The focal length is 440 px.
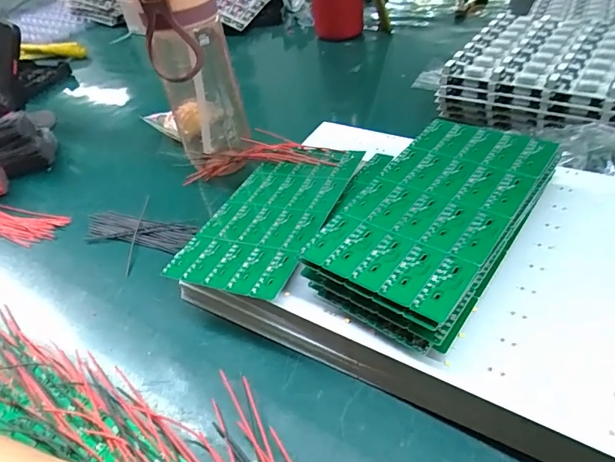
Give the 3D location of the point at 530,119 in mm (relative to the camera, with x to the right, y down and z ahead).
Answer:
(232, -116, 461)

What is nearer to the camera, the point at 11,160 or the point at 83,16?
the point at 11,160

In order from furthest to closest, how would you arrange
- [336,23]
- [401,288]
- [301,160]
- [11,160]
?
1. [336,23]
2. [11,160]
3. [301,160]
4. [401,288]

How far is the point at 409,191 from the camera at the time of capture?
0.317 m

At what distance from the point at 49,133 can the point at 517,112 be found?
595 mm

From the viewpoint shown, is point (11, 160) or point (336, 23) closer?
point (11, 160)

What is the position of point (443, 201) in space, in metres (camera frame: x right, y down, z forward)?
(0.093, -0.020, 0.302)

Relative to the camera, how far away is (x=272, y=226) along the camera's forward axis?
1.161 ft

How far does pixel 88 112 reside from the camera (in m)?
0.727

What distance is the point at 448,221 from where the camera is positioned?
287 millimetres

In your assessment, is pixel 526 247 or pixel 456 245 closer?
pixel 456 245

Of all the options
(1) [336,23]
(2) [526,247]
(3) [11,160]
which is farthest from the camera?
(1) [336,23]

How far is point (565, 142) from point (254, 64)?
0.729 metres

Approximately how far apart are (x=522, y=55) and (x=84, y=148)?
561 millimetres

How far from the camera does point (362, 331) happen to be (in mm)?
279

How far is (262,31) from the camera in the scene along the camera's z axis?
0.886m

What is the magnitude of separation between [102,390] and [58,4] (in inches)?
47.97

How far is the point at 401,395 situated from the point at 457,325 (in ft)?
0.193

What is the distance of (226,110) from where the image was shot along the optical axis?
50.2 cm

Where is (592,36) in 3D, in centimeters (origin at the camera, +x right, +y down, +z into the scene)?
(31.3, -21.4, 48.7)

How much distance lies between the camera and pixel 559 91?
42.6 centimetres

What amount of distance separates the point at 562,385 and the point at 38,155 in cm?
58.4

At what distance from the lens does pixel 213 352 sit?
1.056 feet
